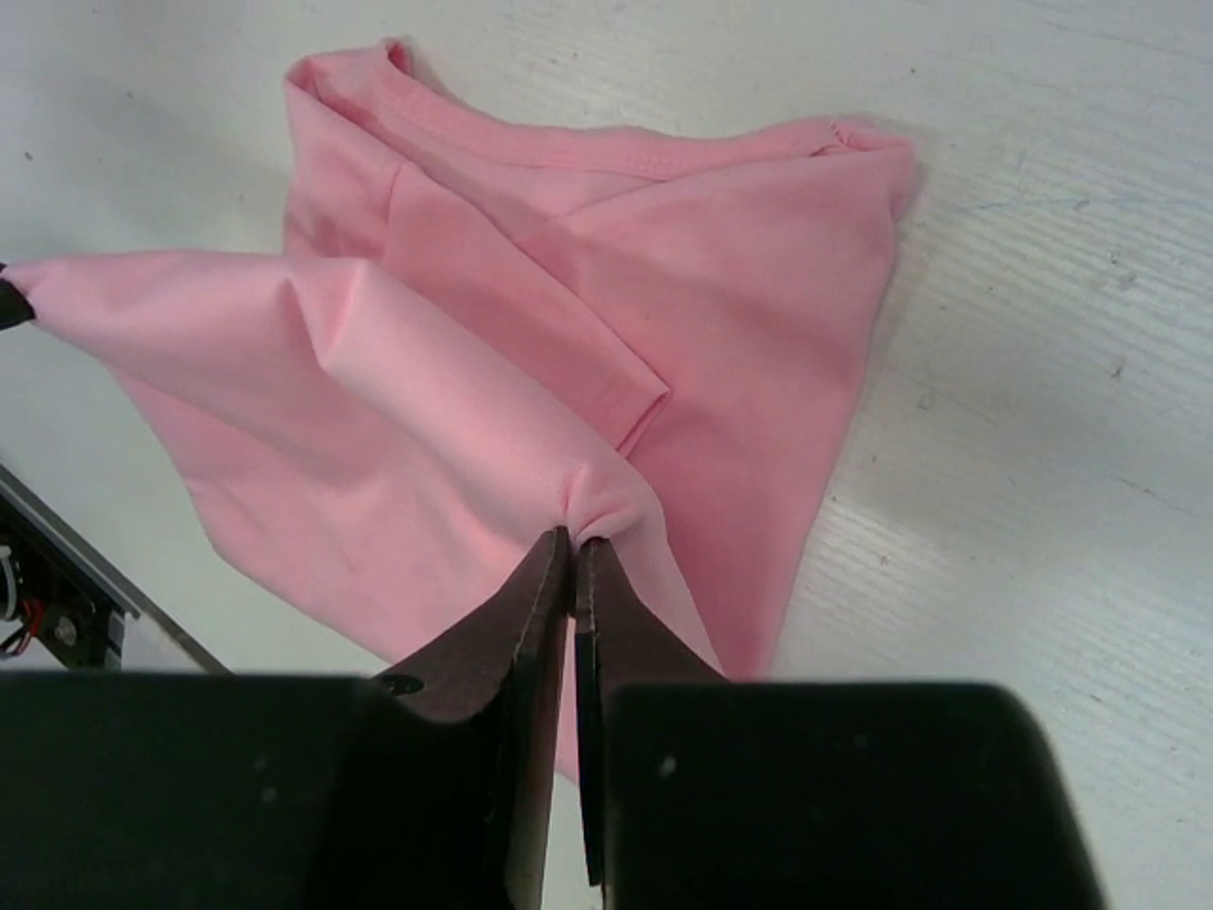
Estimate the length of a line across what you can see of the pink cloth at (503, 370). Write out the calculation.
True size: about 26.0 cm
Opposite edges: (17, 285), (844, 430)
Size in pixels = sqrt((844 - 17)^2 + (430 - 285)^2) = 840 px
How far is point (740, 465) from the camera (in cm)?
24.0
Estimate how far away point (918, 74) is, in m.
0.201
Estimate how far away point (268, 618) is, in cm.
38.3
